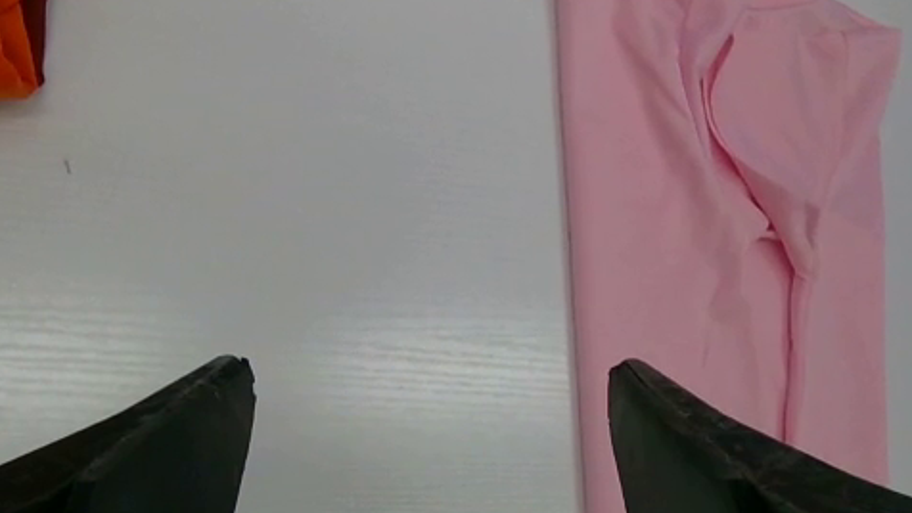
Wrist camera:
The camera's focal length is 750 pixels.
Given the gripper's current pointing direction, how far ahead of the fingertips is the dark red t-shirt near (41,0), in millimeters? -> 215
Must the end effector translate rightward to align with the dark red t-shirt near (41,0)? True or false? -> False
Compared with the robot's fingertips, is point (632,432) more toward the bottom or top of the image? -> Bottom
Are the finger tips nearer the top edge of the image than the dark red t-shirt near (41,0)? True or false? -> False
